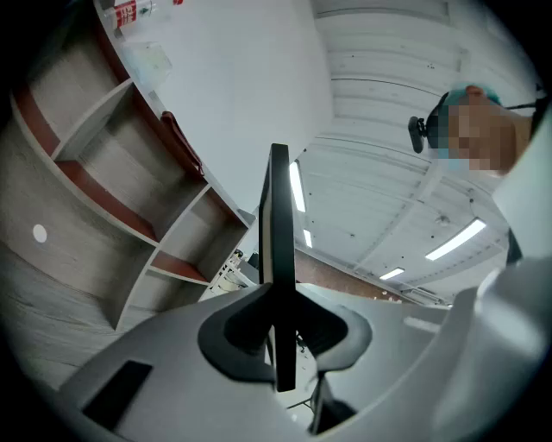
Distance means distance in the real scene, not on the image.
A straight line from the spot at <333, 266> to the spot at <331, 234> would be 202 centimetres long.
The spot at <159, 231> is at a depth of 28 centimetres.
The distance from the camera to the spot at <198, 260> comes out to 51 centimetres.
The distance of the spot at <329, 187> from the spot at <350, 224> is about 109 centimetres.
